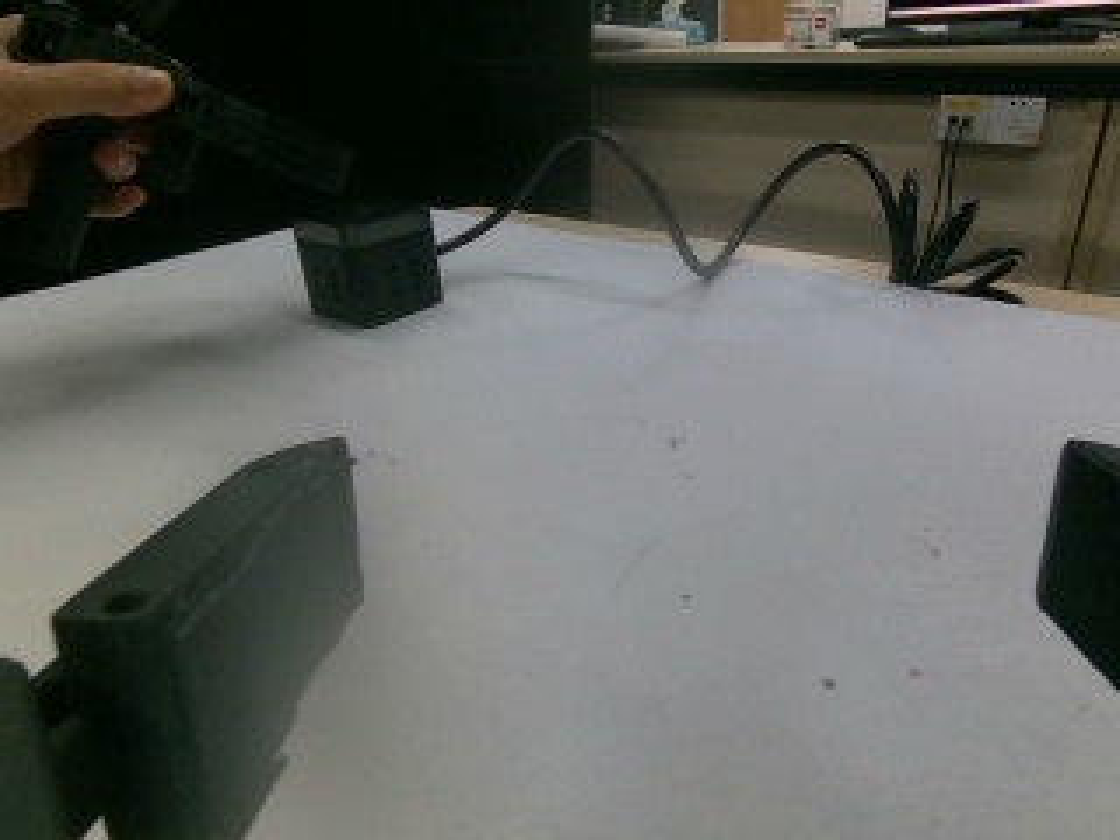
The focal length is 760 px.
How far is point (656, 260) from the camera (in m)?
0.498
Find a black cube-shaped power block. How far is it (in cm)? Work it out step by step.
Location: (369, 257)
Edges: (304, 277), (434, 248)
Span in the image = sqrt((434 - 304)^2 + (277 - 248)^2) = 133 px
True span ≈ 7.3 cm
Distance from the camera = focal length * true span / span in the image = 760 * 7.3 / 133 = 41.7 cm
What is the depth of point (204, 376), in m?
0.367
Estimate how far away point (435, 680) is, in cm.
19.2
